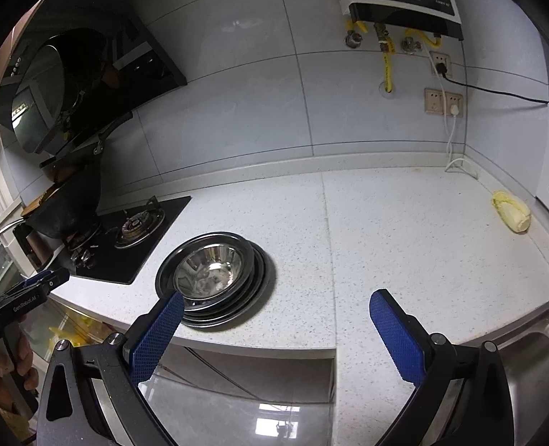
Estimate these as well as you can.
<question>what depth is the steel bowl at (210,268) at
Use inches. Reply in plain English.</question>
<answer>From where the picture was taken, the steel bowl at (210,268) is about 15.5 inches away.</answer>
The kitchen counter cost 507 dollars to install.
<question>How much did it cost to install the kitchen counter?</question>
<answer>507 dollars</answer>
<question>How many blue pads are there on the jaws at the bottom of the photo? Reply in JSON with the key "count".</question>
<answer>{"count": 2}</answer>
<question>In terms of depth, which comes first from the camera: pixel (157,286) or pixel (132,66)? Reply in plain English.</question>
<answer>Of the two, pixel (157,286) and pixel (132,66), the one nearest the camera is pixel (157,286).</answer>
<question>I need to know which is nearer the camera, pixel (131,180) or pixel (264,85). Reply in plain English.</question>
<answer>Of pixel (264,85) and pixel (131,180), the one nearer the lens is pixel (264,85).</answer>
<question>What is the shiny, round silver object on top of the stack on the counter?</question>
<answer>A metal bowl</answer>
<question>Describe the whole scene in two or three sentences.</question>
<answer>This is a kitchen with a speckled white counter running along a grey tiled wall. A gas stove with a dark wok is on the left, a stack of metal bowls sits on the counter, and a crumpled yellow item lies on the right. Gripper jaws reach in from the bottom of the view.</answer>
